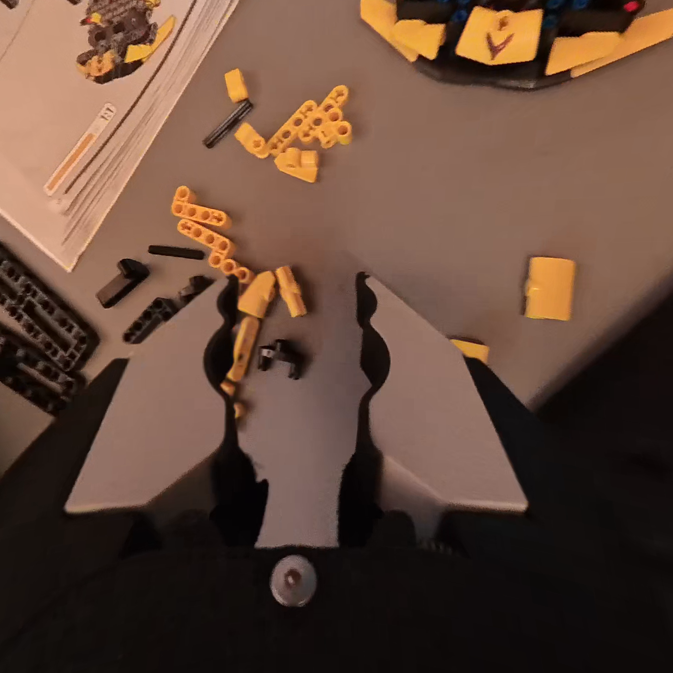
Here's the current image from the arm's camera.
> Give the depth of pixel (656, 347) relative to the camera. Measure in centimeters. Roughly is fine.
About 15 centimeters
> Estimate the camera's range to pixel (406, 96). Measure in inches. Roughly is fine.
About 7 inches
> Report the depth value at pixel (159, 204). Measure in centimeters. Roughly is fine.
About 20 centimeters
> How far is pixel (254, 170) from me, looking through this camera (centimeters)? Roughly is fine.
About 19 centimeters
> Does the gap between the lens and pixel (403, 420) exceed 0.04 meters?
Yes
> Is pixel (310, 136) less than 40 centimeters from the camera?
Yes
